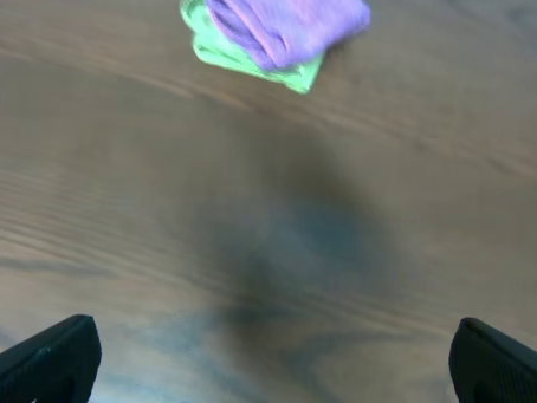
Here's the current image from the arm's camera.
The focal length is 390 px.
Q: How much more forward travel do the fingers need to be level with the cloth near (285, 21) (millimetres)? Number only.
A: 319
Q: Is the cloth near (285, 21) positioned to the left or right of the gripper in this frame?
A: right
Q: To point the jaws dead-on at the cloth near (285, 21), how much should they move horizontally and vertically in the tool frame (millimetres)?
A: right 13 / up 65
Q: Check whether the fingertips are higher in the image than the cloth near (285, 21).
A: no
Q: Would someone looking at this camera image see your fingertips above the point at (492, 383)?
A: yes
